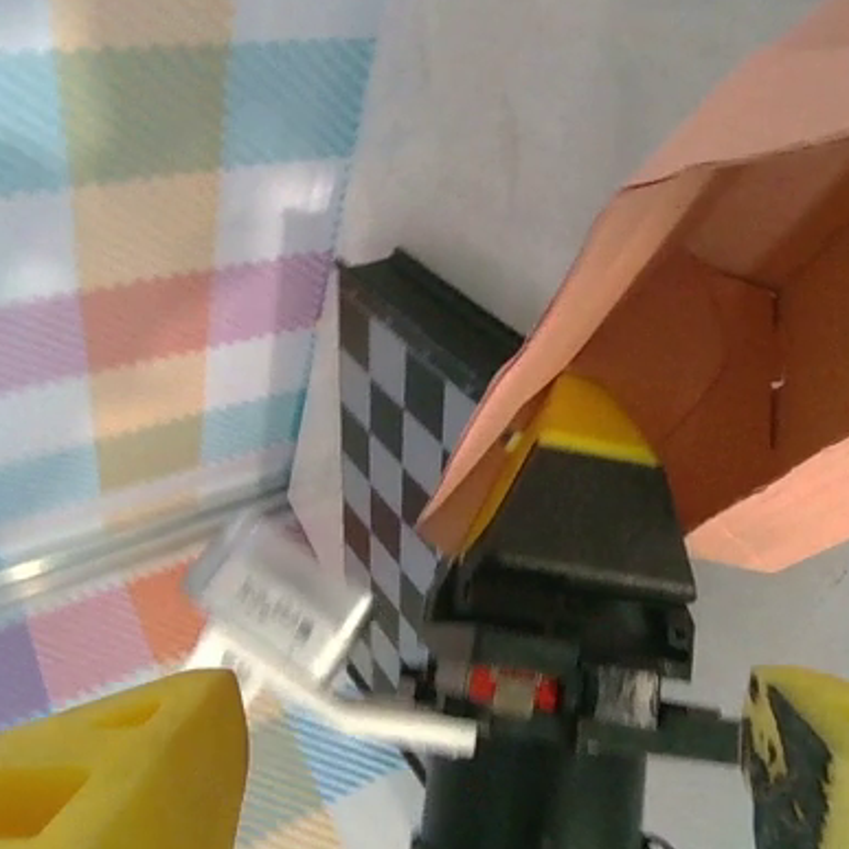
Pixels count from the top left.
(1) If the image were rotated by four quarter turns, would the paper box located at (777, 317) sit on the left or right?
Solution: right
(2) After flipping this image so top swaps with bottom, is the paper box located at (777, 317) on the left or right?
Solution: right
